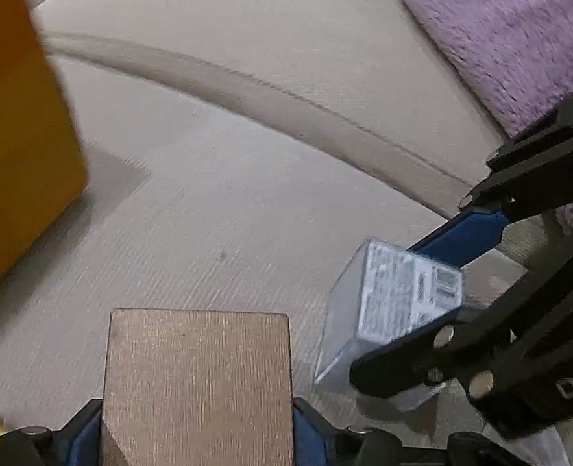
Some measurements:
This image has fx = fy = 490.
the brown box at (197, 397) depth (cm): 12.5
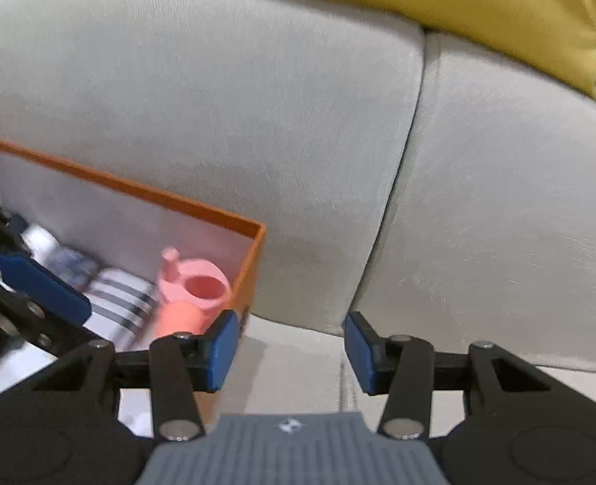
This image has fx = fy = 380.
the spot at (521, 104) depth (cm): 29.3
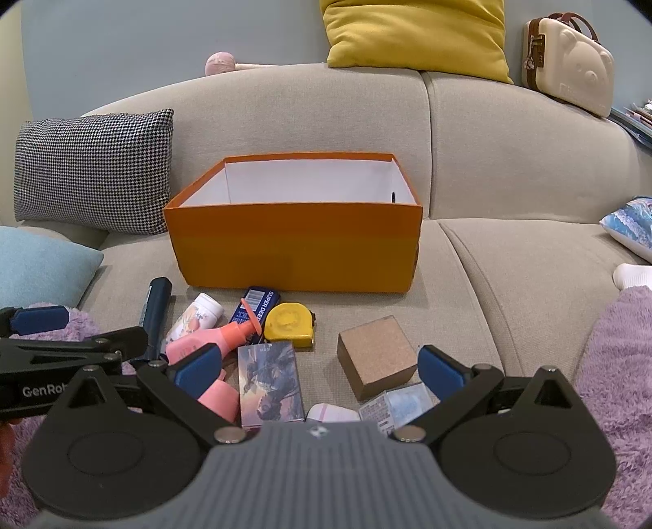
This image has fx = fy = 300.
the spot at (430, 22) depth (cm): 42.1
